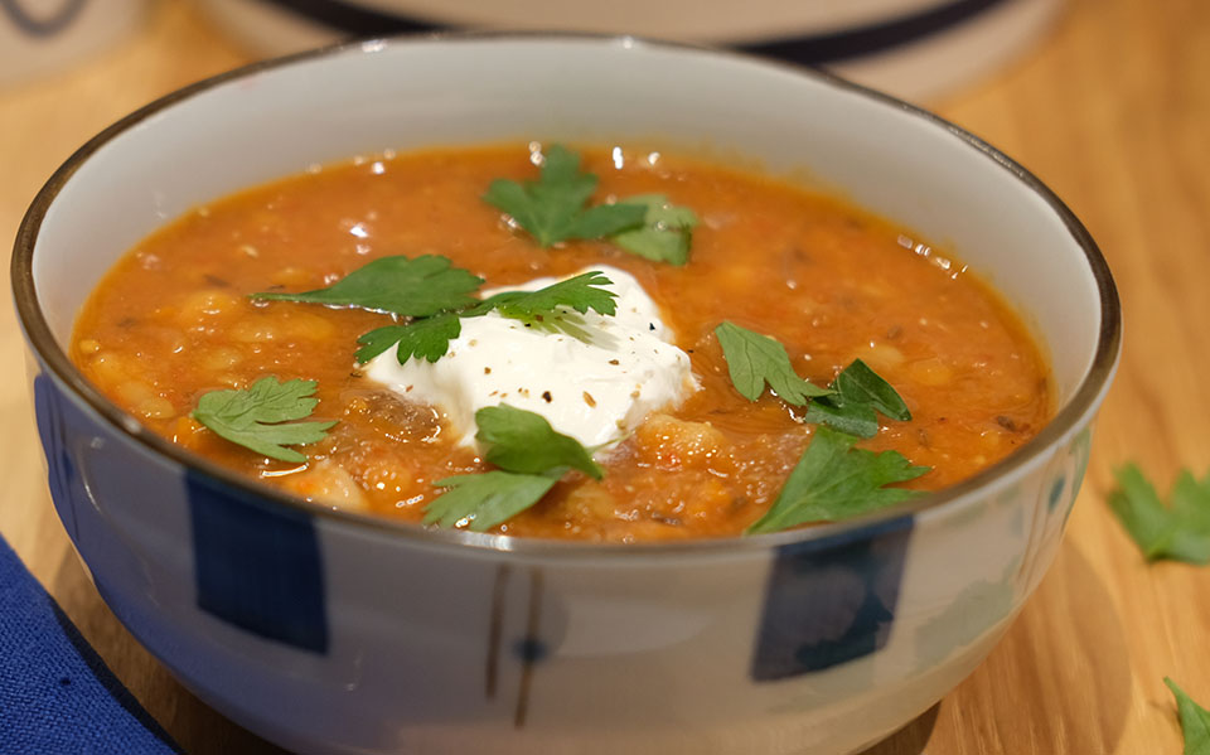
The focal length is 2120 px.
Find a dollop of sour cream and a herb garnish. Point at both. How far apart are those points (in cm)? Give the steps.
Dollop of sour cream: at (552, 368), depth ≈ 27.9 cm
Herb garnish: at (506, 304), depth ≈ 28.8 cm
Gap across the image ≈ 1.1 cm
Depth gap = 28.8 - 27.9 = 0.9 cm
Total distance = √(gap across the image² + depth gap²) = √(1.1² + 0.9²) = 1.4 cm
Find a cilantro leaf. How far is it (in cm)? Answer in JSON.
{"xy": [393, 288], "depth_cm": 30.1}
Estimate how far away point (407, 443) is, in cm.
27.4
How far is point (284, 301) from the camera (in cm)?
30.3
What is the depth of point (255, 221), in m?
0.326
